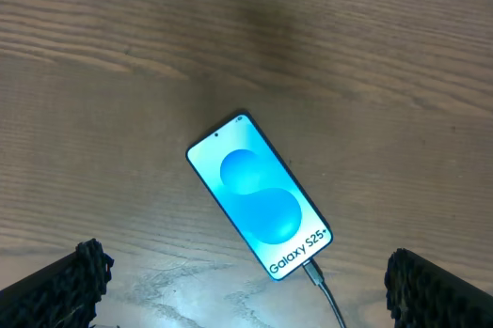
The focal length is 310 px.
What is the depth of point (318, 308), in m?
0.30
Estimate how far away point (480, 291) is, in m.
0.07
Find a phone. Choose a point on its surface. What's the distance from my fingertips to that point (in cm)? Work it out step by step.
Where the fingertips would meet: pixel (244, 267), depth: about 9.5 cm
Phone: pixel (260, 195), depth: about 29.9 cm
Ahead = object depth - fingertip depth = 29.9 - 9.5 = 20.4 cm
Right of the fingertips: about 1.4 cm
Down from the fingertips: about 0.2 cm
Distance = sqrt(ahead^2 + right^2 + down^2) = sqrt(20.4^2 + 1.4^2 + 0.2^2) = 20.4 cm
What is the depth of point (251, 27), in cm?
32.3
